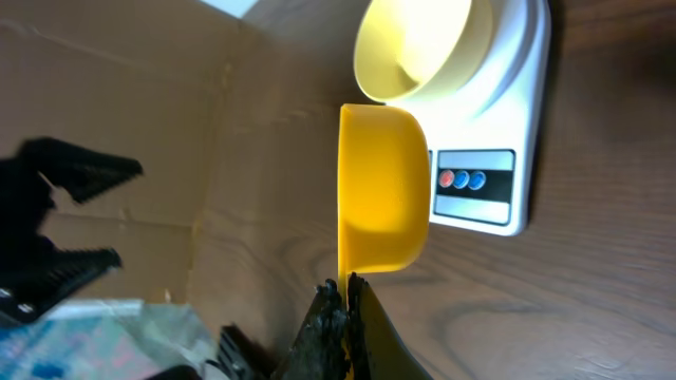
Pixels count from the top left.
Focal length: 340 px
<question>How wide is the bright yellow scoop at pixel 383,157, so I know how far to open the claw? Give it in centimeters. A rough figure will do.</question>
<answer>3 centimeters</answer>
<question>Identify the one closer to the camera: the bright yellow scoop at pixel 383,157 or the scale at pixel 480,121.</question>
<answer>The bright yellow scoop</answer>
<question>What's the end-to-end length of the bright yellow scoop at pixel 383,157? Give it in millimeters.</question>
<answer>53 millimeters</answer>
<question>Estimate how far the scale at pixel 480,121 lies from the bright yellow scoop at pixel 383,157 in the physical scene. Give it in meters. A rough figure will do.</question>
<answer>0.19 meters</answer>
